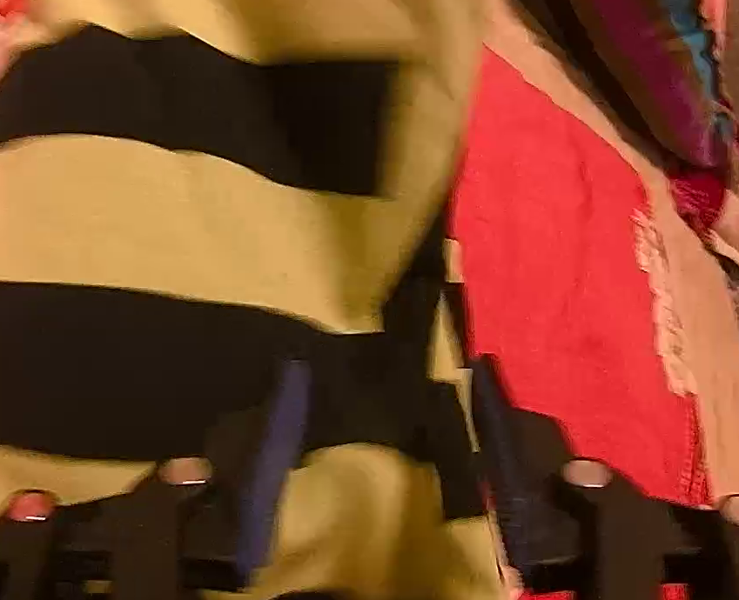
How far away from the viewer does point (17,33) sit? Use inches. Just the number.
6.8

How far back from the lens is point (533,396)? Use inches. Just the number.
13.1

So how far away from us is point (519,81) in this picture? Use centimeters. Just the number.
48.4

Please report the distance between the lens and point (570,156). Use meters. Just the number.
0.499

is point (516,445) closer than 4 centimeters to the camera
no

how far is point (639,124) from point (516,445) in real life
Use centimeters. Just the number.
80.8

